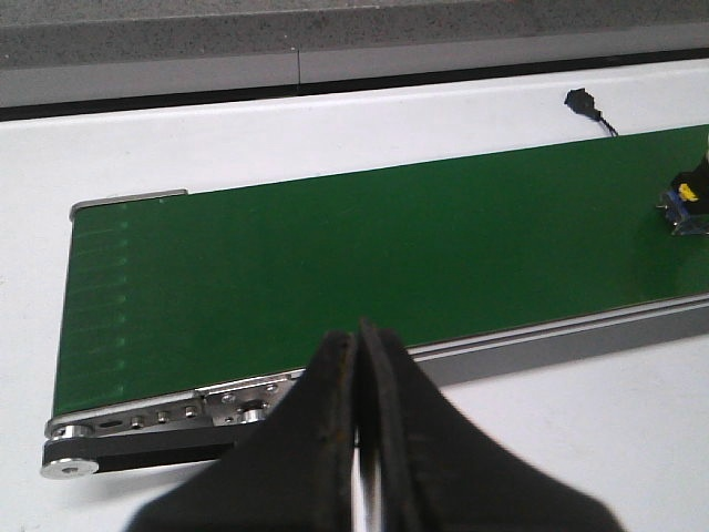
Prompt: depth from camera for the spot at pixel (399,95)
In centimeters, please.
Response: I'd estimate 57.5 cm.

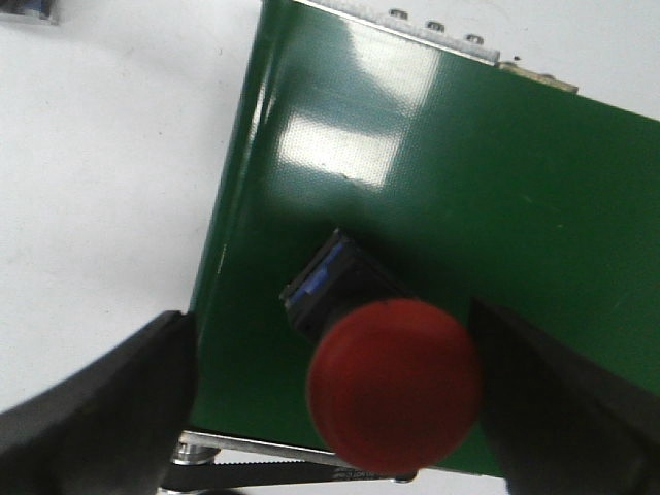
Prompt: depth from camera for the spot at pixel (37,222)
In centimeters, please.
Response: I'd estimate 22.8 cm.

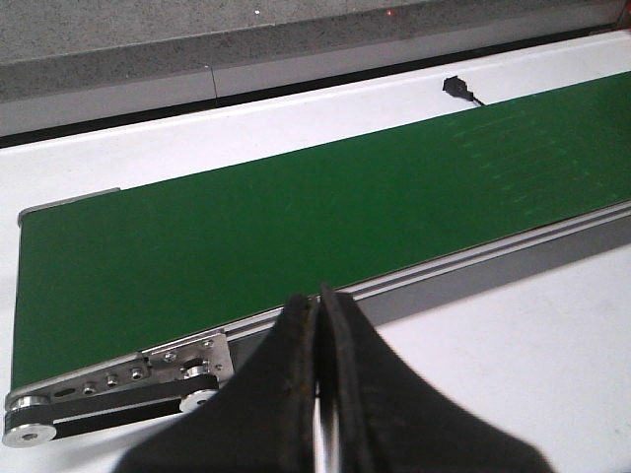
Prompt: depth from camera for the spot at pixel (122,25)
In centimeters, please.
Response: I'd estimate 52.5 cm.

